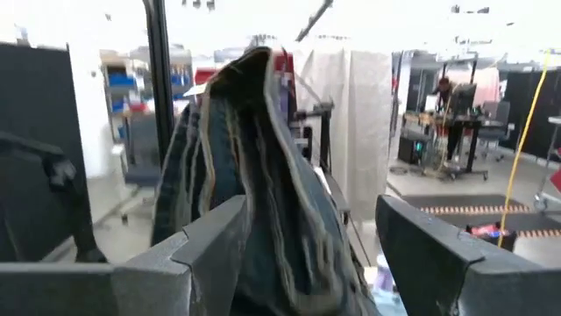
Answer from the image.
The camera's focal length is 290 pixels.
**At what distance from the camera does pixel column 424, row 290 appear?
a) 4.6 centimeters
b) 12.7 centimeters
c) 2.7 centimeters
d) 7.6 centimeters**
d

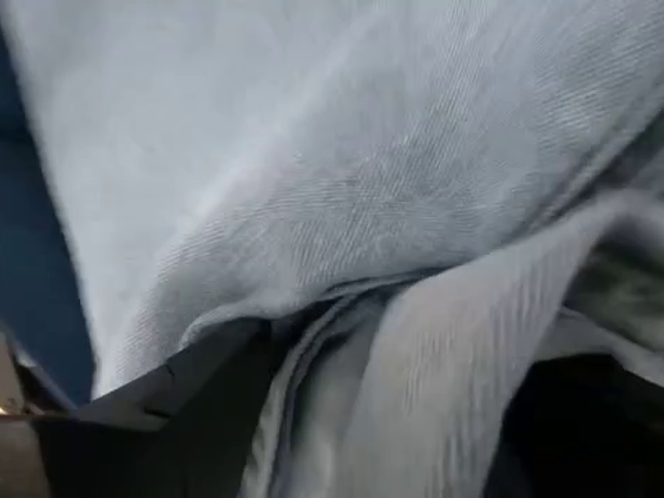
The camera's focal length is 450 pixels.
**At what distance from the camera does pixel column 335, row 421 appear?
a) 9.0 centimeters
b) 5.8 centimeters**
a

